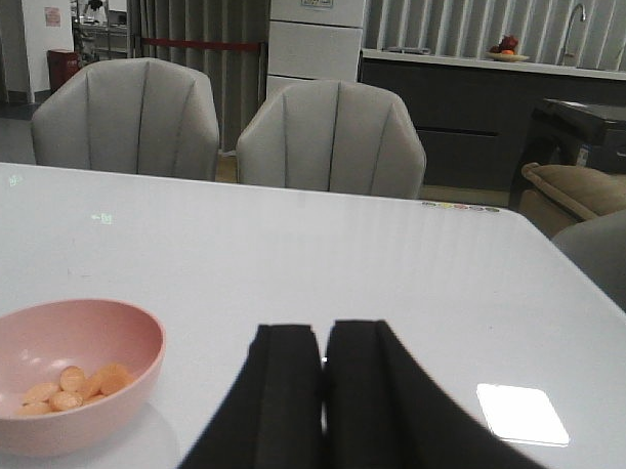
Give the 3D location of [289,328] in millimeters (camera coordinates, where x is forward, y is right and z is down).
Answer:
(108, -5, 20)

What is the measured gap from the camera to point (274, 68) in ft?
9.058

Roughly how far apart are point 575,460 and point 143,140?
121.3cm

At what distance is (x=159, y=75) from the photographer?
51.54 inches

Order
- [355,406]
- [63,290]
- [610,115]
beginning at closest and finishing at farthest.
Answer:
[355,406] < [63,290] < [610,115]

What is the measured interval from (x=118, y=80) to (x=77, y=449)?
1.180 meters

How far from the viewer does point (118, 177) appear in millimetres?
882

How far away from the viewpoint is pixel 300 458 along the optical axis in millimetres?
72

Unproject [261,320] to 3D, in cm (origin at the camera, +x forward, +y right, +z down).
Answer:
(50.1, -5.1, 8.5)

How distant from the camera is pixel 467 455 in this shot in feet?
0.230

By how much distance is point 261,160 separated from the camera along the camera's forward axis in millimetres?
1215

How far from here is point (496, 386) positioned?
43.8cm

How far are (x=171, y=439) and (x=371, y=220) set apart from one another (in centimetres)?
50.8

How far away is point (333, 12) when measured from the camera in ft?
8.538

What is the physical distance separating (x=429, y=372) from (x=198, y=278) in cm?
27.1

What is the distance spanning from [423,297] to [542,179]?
3.560 feet

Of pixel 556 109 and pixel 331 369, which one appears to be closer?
pixel 331 369

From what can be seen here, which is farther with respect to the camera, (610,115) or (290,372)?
(610,115)

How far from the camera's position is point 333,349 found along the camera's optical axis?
9.9cm

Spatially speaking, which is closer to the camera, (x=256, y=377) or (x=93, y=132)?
(x=256, y=377)

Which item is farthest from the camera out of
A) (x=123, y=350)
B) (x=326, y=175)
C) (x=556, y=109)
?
(x=556, y=109)

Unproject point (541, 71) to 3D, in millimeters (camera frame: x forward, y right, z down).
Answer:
(2626, 1185, -848)

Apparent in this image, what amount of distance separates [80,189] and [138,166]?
0.554m
